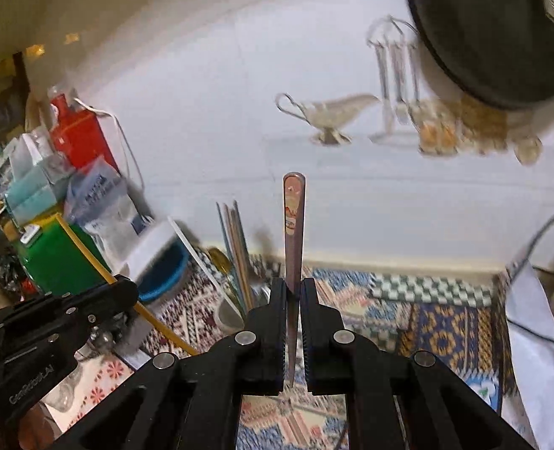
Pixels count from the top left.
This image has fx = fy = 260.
Seen from the camera, of pixel (x=369, y=281) and pixel (x=171, y=361) the further one is pixel (x=369, y=281).
The distance from the camera to pixel (x=156, y=57) comes out to 333 mm.
From where the picture was taken, pixel (x=459, y=308) is about 342 mm away.
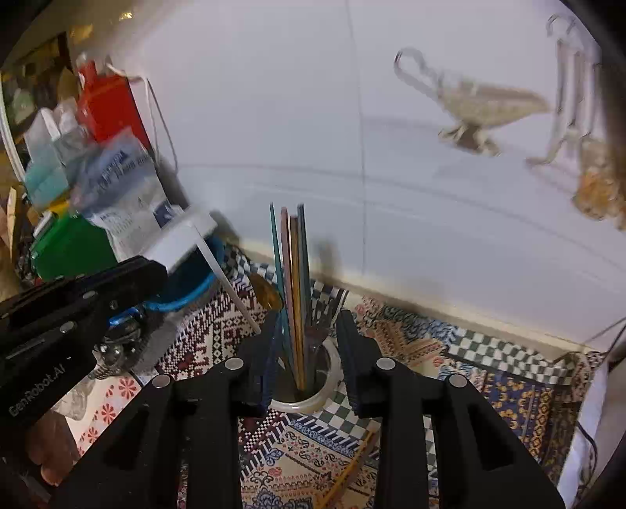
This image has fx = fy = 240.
Seen from the camera, of pixel (x=472, y=371) and pixel (x=323, y=72) the further one is pixel (x=472, y=371).
The distance from the camera to pixel (x=378, y=311) comes out to 331 mm.
From where the picture was taken, pixel (x=385, y=395) is about 64 mm away.
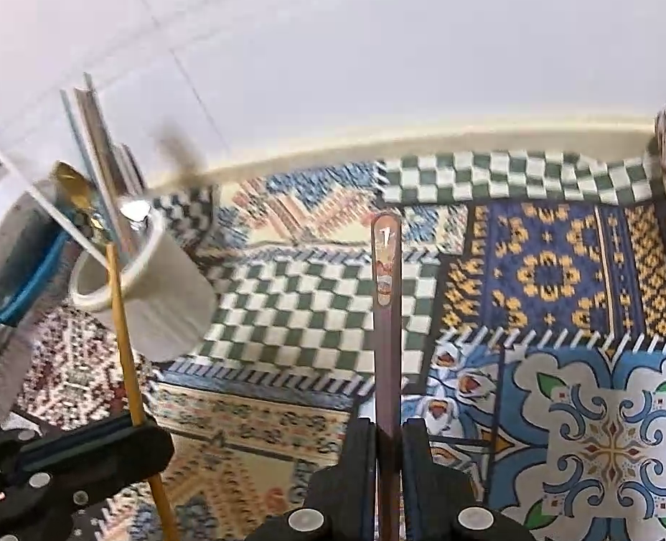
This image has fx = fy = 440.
Seen from the camera, of pixel (x=619, y=46) and pixel (x=49, y=106) the further one is pixel (x=49, y=106).
The distance from the camera to pixel (x=432, y=12) comes out to 277 mm.
From where the picture was taken, pixel (x=186, y=156) is about 444 mm away.
